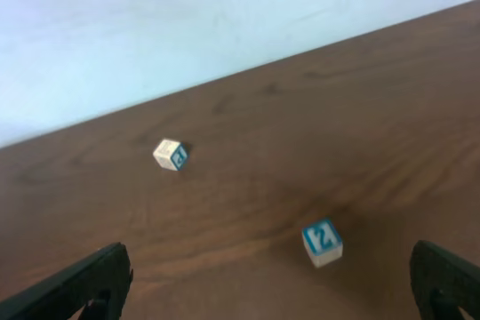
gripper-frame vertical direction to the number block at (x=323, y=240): down
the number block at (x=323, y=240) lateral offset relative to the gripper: right 5.3 centimetres
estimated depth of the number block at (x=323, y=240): 27.2 centimetres
